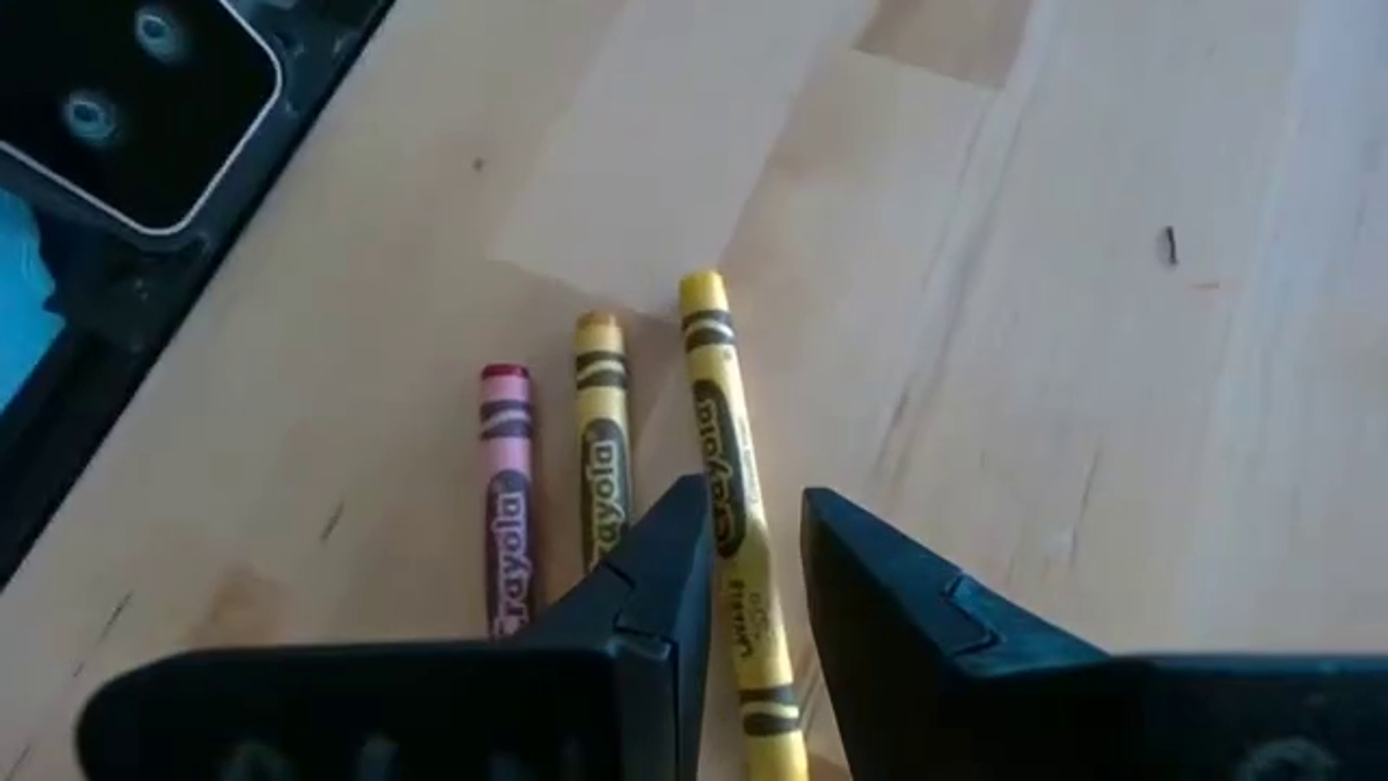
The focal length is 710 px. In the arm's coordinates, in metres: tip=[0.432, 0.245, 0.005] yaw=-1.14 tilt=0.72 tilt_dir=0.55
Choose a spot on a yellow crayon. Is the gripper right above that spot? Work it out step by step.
Yellow crayon: at (749, 597)
Going straight down, the gripper lands at: (775, 515)
Gap right in the picture ≈ -0.005 m
Gap up in the picture ≈ -0.012 m
Picture right, in the arm's axes = (cos(yaw), sin(yaw)) = (cos(-1.14), sin(-1.14)) = (0.418, -0.909)
Picture up, in the arm's axes = (-sin(yaw), cos(yaw)) = (0.909, 0.418)
Move = gap right * picture right + gap up * picture up = -0.005 * (0.418, -0.909) + (-0.012) * (0.909, 0.418) = (-0.013, 0.000) m
New position = tip + move = (0.432, 0.245) + (-0.013, 0.000) = (0.419, 0.245) m
Length of the move = sqrt((-0.013)^2 + 0.000^2) = 0.013 m
Lined up (within 0.02 m)? 0.013 < 0.02, so yes
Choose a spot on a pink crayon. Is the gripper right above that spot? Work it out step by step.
Pink crayon: at (508, 421)
Going straight down, the gripper lands at: (775, 515)
Gap right in the picture ≈ -0.045 m
Gap up in the picture ≈ 0.016 m
Picture right, in the arm's axes = (cos(yaw), sin(yaw)) = (cos(-1.14), sin(-1.14)) = (0.418, -0.909)
Picture up, in the arm's axes = (-sin(yaw), cos(yaw)) = (0.909, 0.418)
Move = gap right * picture right + gap up * picture up = -0.045 * (0.418, -0.909) + 0.016 * (0.909, 0.418) = (-0.004, 0.048) m
New position = tip + move = (0.432, 0.245) + (-0.004, 0.048) = (0.428, 0.293) m
Length of the move = sqrt((-0.004)^2 + 0.048^2) = 0.048 m
Lined up (within 0.02 m)? 0.048 >= 0.02, so no
